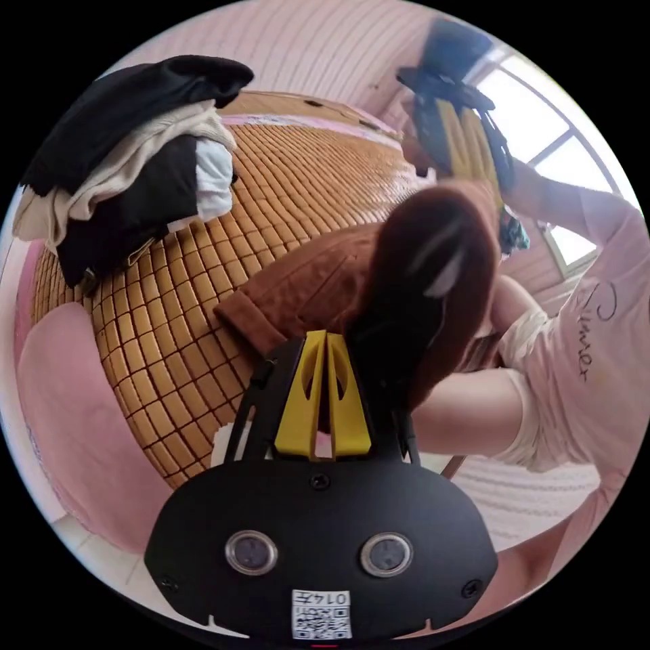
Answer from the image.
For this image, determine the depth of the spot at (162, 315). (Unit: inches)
approximately 7.6 in
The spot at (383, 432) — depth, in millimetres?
approximately 64 mm
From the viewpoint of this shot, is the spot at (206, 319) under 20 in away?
yes
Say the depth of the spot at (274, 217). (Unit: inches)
approximately 11.7 in
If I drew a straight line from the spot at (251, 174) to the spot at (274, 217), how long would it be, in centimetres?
approximately 15.9 cm
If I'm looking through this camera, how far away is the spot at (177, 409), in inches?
approximately 6.7 in
